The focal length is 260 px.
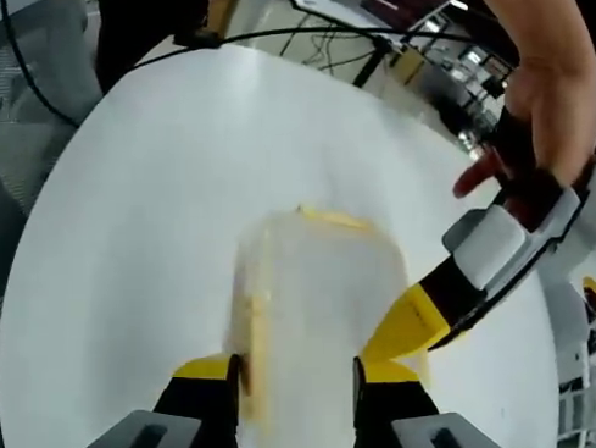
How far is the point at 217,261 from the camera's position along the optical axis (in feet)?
0.64

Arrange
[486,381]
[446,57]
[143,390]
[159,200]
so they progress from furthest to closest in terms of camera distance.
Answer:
[446,57] → [486,381] → [159,200] → [143,390]

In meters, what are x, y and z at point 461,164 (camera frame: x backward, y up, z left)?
(-0.625, 0.181, -0.467)

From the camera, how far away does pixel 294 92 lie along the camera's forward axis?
401 mm

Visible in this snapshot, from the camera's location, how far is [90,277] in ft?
0.47

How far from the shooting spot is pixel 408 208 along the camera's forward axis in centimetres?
35.0

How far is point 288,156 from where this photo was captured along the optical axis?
0.29 m

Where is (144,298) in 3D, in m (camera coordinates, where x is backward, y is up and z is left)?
(-0.155, -0.051, 0.109)

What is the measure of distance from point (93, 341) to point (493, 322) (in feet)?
1.67

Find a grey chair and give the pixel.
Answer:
(16, 82)

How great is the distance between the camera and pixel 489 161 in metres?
0.15

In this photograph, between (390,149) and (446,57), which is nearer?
(390,149)

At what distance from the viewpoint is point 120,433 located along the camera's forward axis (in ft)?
0.12

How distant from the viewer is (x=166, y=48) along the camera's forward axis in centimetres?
35.2

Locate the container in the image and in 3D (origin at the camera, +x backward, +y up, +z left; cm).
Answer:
(319, 302), at (-21.2, -6.6, -1.9)

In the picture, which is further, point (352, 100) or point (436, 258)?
point (352, 100)

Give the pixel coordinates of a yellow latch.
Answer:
[254,338]

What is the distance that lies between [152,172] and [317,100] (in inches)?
12.35

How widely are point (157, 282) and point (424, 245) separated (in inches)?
12.40

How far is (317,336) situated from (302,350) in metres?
0.02
